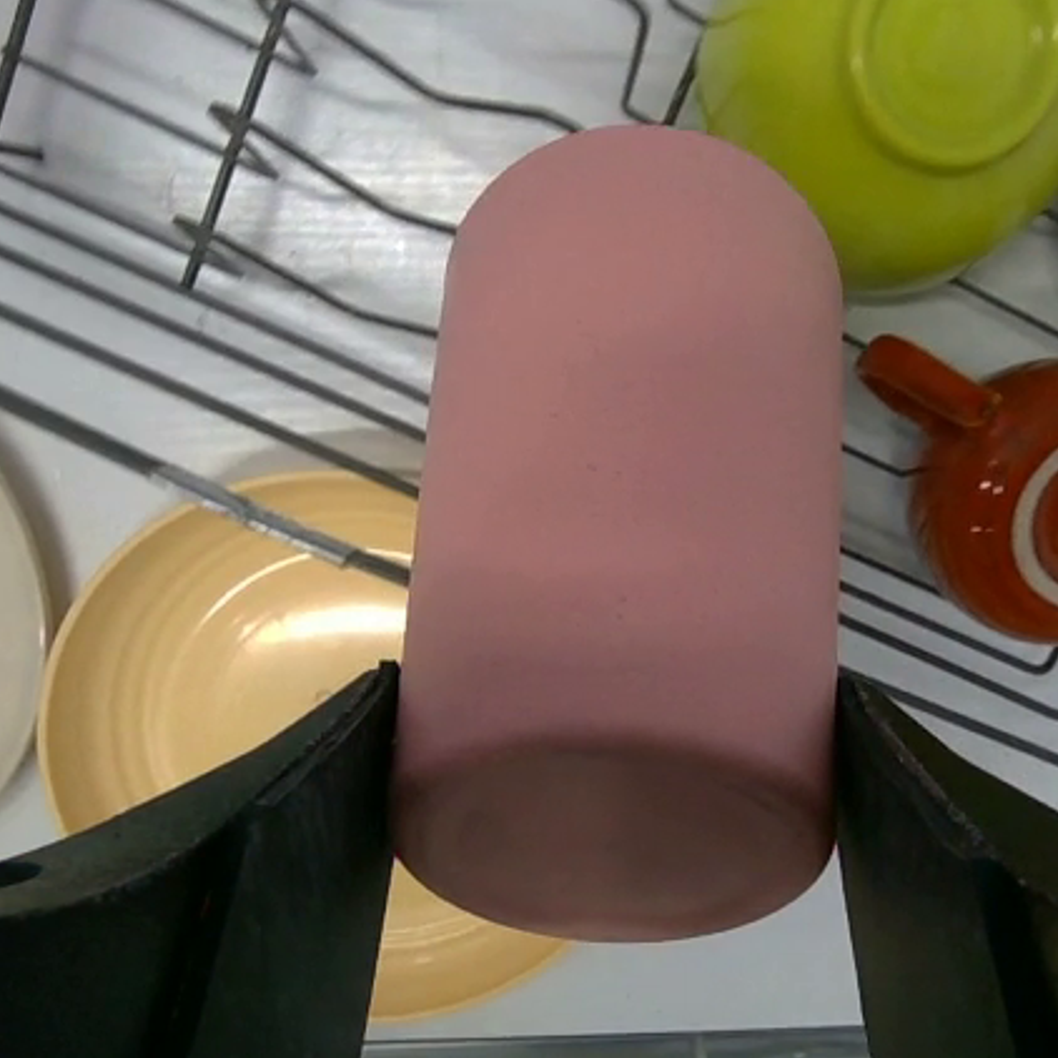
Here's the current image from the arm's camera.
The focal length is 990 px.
1. In a per-half count of items, which half's total, left or right, does the rack at (297, 189) add to?
A. left
B. right
A
2. If the right half of the photo were blacked out, could you still see the lime-green bowl at (921, 101)?
A. no
B. yes
A
